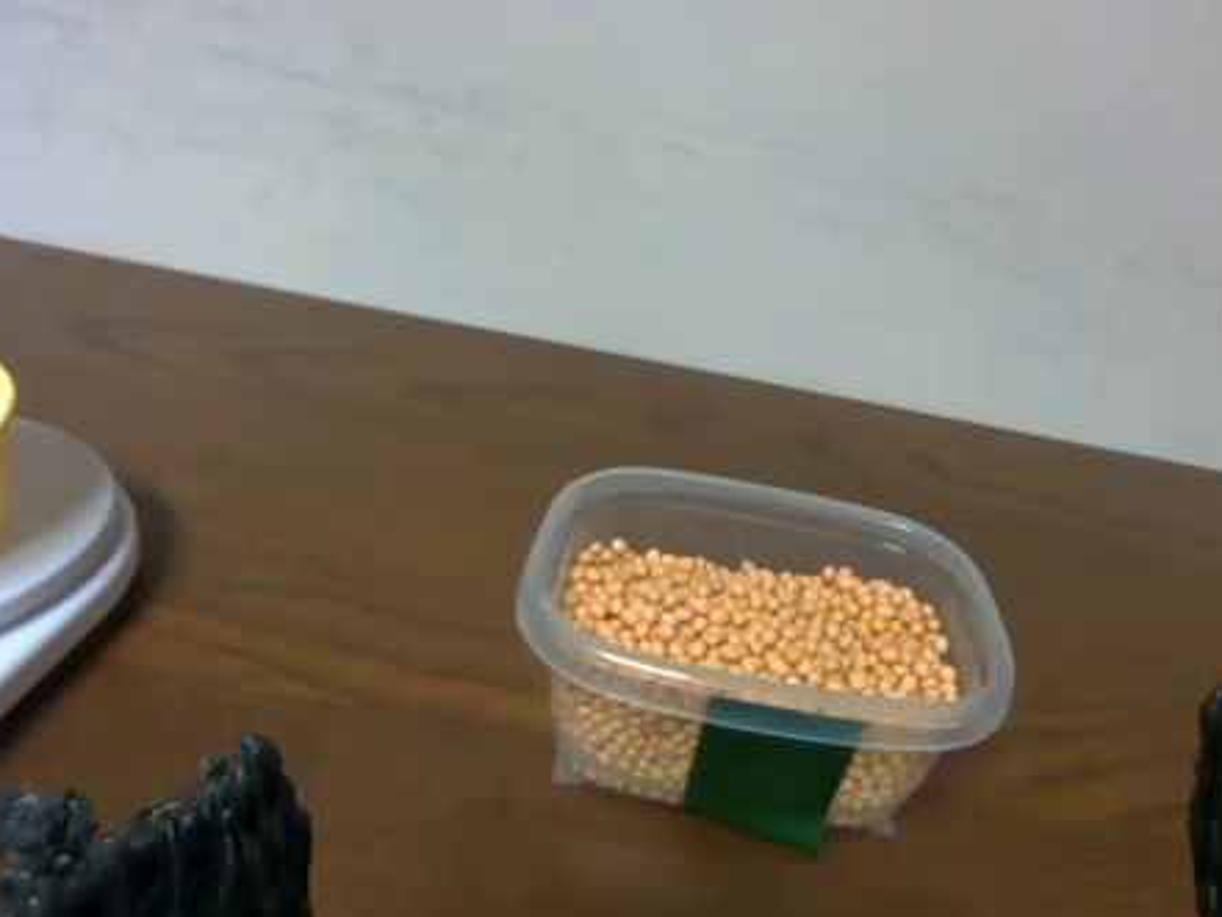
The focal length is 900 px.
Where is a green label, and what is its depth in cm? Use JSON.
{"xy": [763, 785], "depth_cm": 28.1}
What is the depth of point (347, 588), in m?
0.364
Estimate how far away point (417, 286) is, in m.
0.599
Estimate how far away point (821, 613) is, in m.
0.327
